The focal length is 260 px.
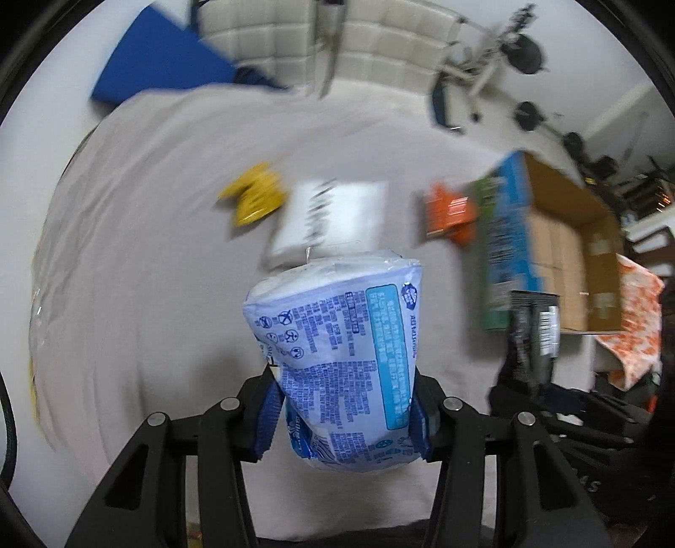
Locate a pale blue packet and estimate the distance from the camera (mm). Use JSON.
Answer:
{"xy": [338, 354], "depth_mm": 85}

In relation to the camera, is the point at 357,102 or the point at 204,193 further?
the point at 357,102

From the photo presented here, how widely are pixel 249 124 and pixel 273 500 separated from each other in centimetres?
60.5

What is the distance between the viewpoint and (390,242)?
1.167 feet

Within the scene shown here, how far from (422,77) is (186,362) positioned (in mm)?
1161

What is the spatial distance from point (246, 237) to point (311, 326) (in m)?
0.285

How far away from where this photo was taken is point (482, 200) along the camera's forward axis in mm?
371

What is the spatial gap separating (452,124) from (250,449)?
1.722 metres

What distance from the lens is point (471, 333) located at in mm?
348

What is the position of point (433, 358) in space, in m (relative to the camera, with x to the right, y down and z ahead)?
(0.131, 0.100, 0.334)

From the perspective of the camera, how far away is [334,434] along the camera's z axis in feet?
0.284

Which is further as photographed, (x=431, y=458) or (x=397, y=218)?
(x=397, y=218)

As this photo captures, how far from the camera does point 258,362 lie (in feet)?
1.017

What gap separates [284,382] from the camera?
89mm

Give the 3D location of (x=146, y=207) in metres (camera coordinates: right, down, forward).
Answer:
(-0.309, -0.127, 0.317)

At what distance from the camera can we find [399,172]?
38.0 centimetres

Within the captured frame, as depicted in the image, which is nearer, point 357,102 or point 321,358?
point 321,358

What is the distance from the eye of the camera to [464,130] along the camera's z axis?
1363 millimetres
